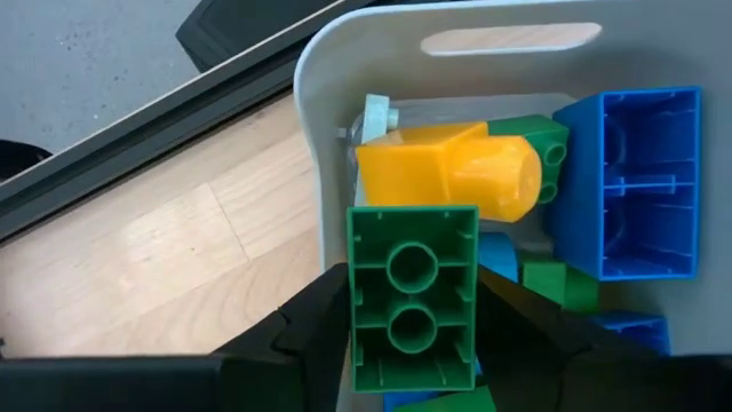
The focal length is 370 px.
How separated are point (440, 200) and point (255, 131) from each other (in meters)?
0.112

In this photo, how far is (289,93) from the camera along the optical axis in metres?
0.184

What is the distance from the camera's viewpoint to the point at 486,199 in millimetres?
112

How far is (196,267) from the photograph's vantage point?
192 millimetres

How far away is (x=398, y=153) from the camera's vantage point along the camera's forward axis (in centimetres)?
12.0

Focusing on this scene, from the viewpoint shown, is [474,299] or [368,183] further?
[368,183]

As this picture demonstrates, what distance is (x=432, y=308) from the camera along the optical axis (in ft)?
0.303

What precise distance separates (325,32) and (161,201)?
5.37 inches

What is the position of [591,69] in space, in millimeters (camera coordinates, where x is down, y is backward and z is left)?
(-52, -136, -82)

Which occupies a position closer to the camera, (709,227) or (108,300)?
(709,227)

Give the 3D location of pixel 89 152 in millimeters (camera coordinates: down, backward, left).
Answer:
(-27, -171, 131)

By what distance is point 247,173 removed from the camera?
0.189 metres

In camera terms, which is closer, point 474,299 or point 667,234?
point 474,299

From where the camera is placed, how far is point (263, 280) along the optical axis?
19.1 centimetres

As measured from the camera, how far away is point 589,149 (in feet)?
0.418

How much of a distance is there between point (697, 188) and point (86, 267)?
0.268 metres

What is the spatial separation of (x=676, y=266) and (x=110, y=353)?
0.260 metres
